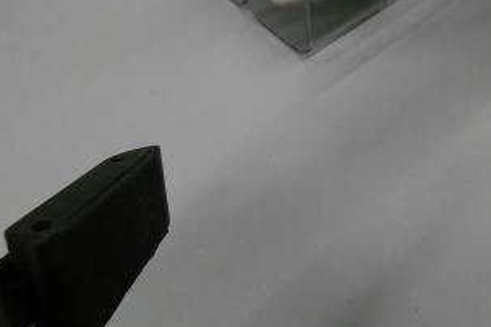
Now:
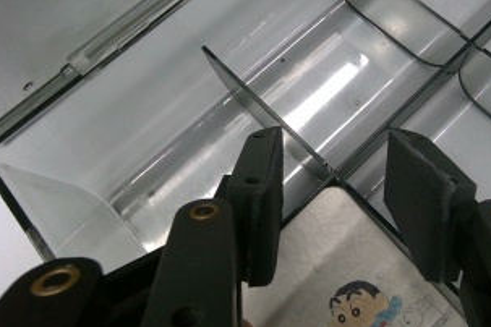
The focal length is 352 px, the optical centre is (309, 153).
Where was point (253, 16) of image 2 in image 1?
out of view
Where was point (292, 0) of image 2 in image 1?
out of view
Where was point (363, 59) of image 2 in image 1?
out of view
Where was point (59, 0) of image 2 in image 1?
out of view
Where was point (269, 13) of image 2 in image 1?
out of view
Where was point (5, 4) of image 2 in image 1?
out of view
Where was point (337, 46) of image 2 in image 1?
out of view
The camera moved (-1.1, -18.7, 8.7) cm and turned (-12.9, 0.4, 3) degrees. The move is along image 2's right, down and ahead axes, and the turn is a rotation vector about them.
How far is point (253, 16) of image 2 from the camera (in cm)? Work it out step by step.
In image 1: out of view, so can't triangulate
Estimated depth ≈ 14.3 cm
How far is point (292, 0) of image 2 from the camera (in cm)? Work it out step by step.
In image 1: out of view, so can't triangulate
Estimated depth ≈ 14.4 cm
